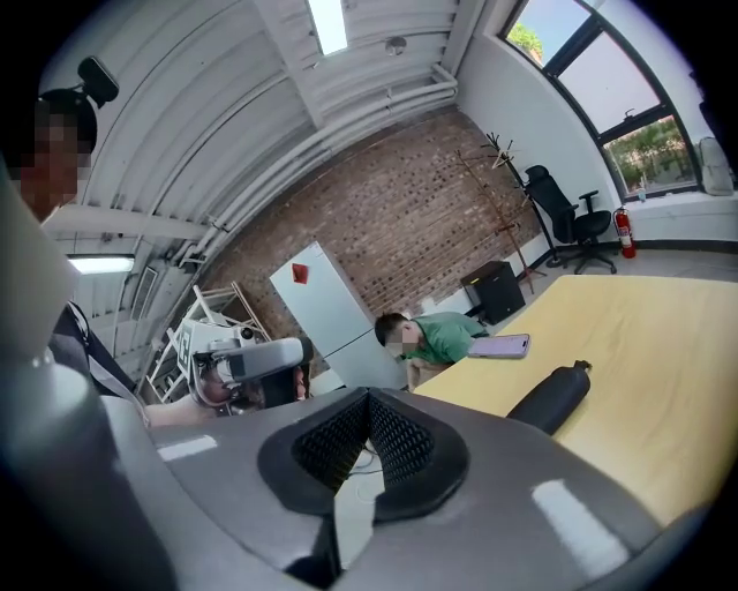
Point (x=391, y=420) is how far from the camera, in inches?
3.3 inches.
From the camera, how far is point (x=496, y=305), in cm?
143.4 centimeters.
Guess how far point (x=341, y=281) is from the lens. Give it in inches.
54.1 inches.
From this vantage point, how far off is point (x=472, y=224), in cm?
181.1 centimeters.
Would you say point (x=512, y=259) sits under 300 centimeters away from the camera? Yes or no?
Yes.
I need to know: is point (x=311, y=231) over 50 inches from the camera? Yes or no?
Yes.
